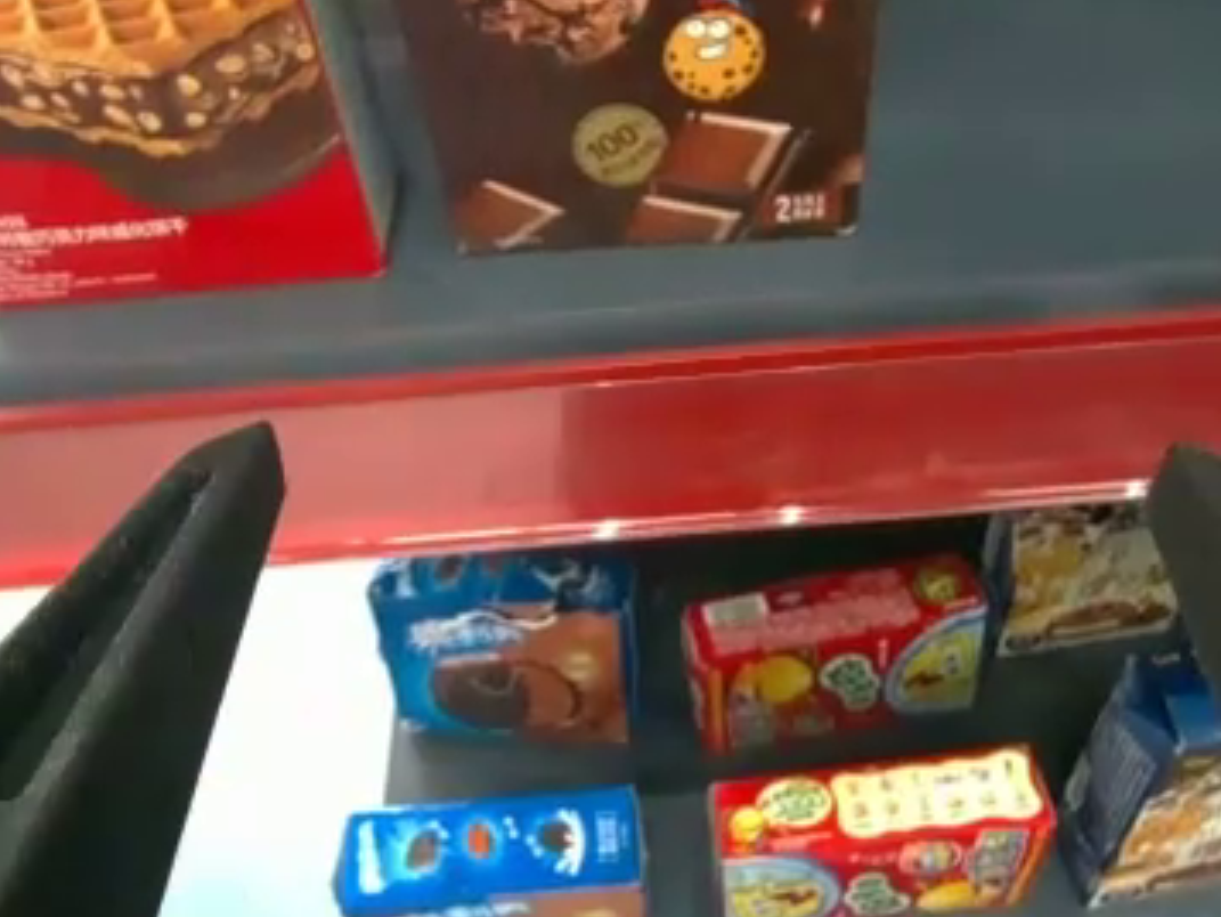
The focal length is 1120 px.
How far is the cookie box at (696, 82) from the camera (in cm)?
21.5
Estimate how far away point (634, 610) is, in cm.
58.3
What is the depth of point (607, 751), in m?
0.583
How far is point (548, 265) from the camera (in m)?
0.237
